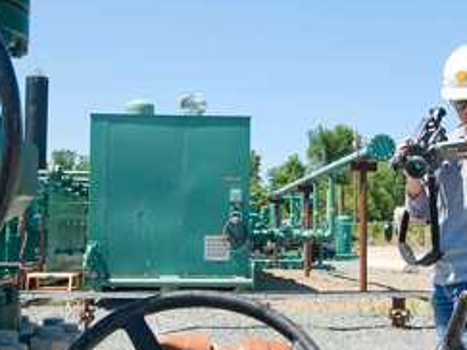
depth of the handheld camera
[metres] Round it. Roughly 3.5 metres from the viewpoint.
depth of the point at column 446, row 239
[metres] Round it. Roughly 3.8 metres from the viewpoint.
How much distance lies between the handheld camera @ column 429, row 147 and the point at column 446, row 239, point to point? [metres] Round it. About 0.6 metres apart.
